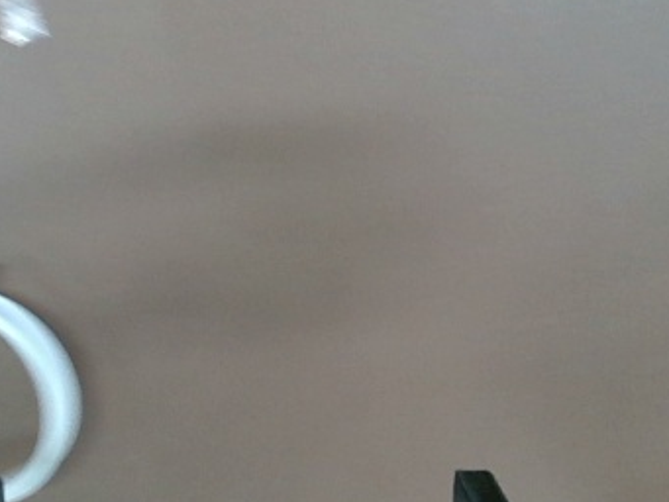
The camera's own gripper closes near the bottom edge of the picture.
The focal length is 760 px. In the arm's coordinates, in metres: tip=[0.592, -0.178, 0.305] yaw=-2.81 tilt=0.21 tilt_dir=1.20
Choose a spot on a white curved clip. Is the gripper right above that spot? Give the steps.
White curved clip: at (57, 397)
Spot straight below the gripper: (333, 179)
Offset right in the picture ≈ -0.184 m
Offset up in the picture ≈ -0.147 m
Picture right, in the arm's axes = (cos(yaw), sin(yaw)) = (cos(-2.81), sin(-2.81)) = (-0.946, -0.326)
Picture up, in the arm's axes = (-sin(yaw), cos(yaw)) = (0.326, -0.946)
Move = offset right · picture right + offset up · picture up = -0.184 · (-0.946, -0.326) + (-0.147) · (0.326, -0.946) = (0.126, 0.199) m
Goal = tip + move = (0.592, -0.178) + (0.126, 0.199) = (0.718, 0.021) m
Length of the move = √(0.126² + 0.199²) = 0.236 m
Lined up (within 0.02 m)? 0.236 ≥ 0.02, so no
